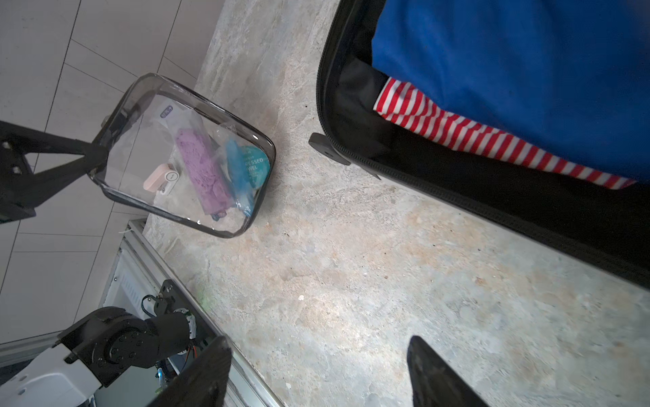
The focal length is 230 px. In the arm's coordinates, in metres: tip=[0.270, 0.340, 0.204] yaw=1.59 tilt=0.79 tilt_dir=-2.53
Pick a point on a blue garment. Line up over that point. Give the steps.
Blue garment: at (510, 70)
Where the gripper would land: (393, 292)
Offset right in the image ≈ 0.101 m
Offset up in the image ≈ 0.149 m
Image right, in the arm's axes = (cos(yaw), sin(yaw)) = (cos(1.59), sin(1.59)) = (-0.019, 1.000)
Image up, in the arm's axes = (-sin(yaw), cos(yaw)) = (-1.000, -0.019)
Move = offset right × image right + offset up × image up = 0.101 × (-0.019, 1.000) + 0.149 × (-1.000, -0.019) = (-0.151, 0.098) m
Target = tip + move = (0.270, 0.340) + (-0.151, 0.098) = (0.119, 0.438) m
Distance to move = √((-0.151)² + 0.098²) = 0.180 m
Lined up before the move (within 0.02 m)? 0.180 ≥ 0.02, so no
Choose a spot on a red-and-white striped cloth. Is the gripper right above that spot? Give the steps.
Red-and-white striped cloth: at (475, 137)
Where the gripper would land: (393, 292)
Offset right in the image ≈ 0.084 m
Offset up in the image ≈ 0.128 m
Image right, in the arm's axes = (cos(yaw), sin(yaw)) = (cos(1.59), sin(1.59)) = (-0.019, 1.000)
Image up, in the arm's axes = (-sin(yaw), cos(yaw)) = (-1.000, -0.019)
Move = offset right × image right + offset up × image up = 0.084 × (-0.019, 1.000) + 0.128 × (-1.000, -0.019) = (-0.130, 0.082) m
Target = tip + move = (0.270, 0.340) + (-0.130, 0.082) = (0.140, 0.422) m
Distance to move = √((-0.130)² + 0.082²) = 0.154 m
Lined up (within 0.02 m)? 0.154 ≥ 0.02, so no
